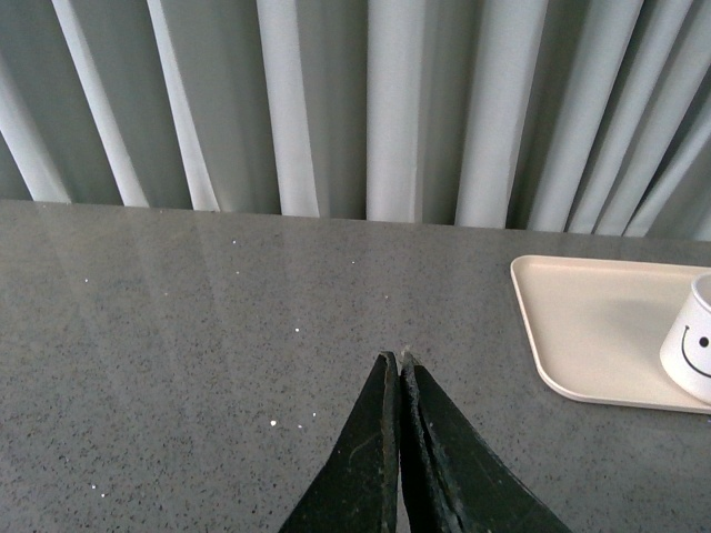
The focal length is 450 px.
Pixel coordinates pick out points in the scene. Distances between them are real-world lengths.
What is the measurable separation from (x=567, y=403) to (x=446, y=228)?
13.01 inches

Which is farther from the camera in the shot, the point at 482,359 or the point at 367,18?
the point at 367,18

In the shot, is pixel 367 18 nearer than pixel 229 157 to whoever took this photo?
Yes

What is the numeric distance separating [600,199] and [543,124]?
129 millimetres

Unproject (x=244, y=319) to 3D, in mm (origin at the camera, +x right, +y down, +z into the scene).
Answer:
(-116, 49, 469)

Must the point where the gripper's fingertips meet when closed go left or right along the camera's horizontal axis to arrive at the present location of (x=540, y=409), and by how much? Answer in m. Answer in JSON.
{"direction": "right", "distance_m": 0.147}

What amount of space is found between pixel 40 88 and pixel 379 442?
0.764m

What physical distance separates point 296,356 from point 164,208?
1.367 ft

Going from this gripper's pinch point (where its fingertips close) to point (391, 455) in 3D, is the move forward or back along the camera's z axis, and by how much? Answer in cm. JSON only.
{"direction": "back", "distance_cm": 3.3}

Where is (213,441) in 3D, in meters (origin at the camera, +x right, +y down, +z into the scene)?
(-0.109, 0.130, 0.342)

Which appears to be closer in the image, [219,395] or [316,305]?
[219,395]

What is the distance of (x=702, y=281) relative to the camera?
0.379m

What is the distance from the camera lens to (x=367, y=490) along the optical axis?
6.1 centimetres

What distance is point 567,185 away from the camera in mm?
591

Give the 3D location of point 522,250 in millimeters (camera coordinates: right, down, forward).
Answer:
(225, -31, 592)

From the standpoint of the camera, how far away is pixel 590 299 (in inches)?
19.62

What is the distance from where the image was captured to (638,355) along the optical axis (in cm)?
42.2

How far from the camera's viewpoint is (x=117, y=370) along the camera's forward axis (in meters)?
0.405

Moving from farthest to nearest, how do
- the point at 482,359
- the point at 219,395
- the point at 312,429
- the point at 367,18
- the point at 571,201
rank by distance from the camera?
the point at 571,201
the point at 367,18
the point at 482,359
the point at 219,395
the point at 312,429

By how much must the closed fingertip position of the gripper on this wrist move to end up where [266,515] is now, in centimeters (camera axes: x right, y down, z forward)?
(-6.8, 14.1, 19.2)

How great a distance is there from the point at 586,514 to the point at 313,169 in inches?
19.30

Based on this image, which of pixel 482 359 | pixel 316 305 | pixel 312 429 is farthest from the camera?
pixel 316 305

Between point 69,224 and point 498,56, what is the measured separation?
63.5 centimetres

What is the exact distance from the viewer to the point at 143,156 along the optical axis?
0.649m

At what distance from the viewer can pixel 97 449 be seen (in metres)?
0.336

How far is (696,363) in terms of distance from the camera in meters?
0.370

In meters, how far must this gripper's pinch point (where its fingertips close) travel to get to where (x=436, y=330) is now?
0.361
